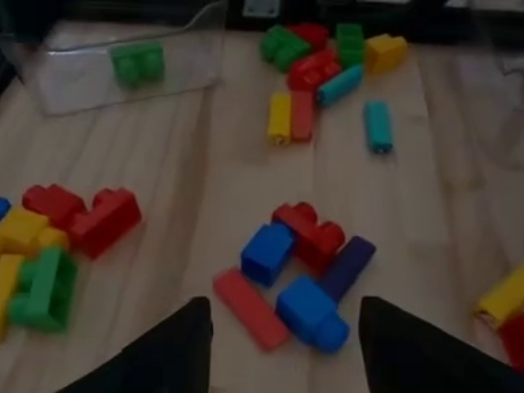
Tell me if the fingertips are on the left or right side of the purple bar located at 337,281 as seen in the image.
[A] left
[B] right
A
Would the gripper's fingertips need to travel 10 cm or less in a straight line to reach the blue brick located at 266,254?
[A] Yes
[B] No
B
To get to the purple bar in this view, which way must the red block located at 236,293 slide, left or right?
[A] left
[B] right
B
